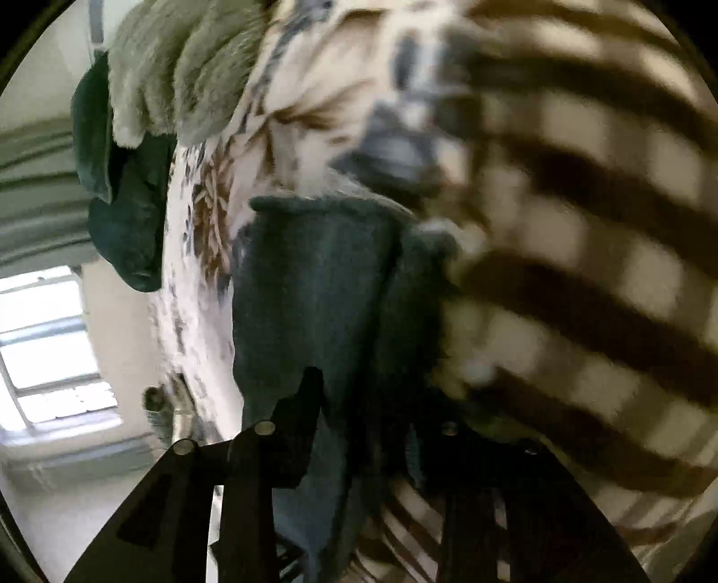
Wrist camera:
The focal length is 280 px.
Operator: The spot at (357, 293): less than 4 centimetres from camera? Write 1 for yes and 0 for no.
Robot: 0
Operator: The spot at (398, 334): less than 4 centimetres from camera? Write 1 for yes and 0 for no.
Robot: 0
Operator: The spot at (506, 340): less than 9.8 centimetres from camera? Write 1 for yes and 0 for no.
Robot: 1
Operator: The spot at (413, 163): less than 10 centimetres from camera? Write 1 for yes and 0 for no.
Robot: 1
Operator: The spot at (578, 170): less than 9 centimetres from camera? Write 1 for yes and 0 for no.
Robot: 1
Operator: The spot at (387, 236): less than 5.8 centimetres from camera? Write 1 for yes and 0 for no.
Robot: 0
